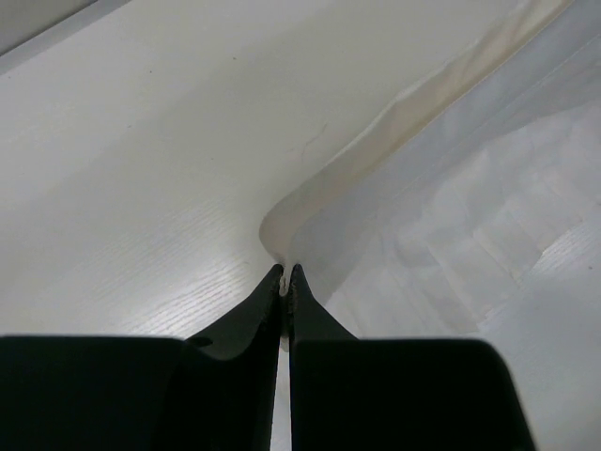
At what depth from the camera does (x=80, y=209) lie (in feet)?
1.171

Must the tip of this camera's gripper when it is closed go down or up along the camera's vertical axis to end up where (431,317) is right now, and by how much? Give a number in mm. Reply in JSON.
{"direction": "down", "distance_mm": 69}

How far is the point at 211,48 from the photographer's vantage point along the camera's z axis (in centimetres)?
37.2

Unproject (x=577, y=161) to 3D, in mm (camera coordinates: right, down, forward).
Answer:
(289, -71, 380)

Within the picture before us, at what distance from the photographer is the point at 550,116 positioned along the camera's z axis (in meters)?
0.369

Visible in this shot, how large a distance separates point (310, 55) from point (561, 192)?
297 mm

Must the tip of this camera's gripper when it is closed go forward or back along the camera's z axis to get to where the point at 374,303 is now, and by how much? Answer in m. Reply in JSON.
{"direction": "forward", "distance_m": 0.205}

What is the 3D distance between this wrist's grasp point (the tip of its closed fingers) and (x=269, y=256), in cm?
22.3

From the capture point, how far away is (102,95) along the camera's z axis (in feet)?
1.185

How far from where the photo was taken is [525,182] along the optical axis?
14.69 inches

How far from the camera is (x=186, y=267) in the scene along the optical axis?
1.194ft

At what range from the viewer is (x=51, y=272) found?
0.353 metres

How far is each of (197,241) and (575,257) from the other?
15.90 inches

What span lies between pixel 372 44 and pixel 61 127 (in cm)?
32.5

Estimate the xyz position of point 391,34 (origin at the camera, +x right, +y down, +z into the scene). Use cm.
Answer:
(9.6, -20.7, 38.9)

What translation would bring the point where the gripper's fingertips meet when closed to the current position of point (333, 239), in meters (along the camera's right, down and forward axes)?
(0.038, -0.007, 0.203)

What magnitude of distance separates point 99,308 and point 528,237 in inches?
17.17

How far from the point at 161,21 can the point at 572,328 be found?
21.23 inches

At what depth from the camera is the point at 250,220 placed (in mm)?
370

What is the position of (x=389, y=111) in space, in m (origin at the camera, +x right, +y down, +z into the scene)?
(0.090, -0.120, 0.375)

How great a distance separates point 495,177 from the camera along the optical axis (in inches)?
14.42

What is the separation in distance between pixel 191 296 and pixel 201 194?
0.331ft
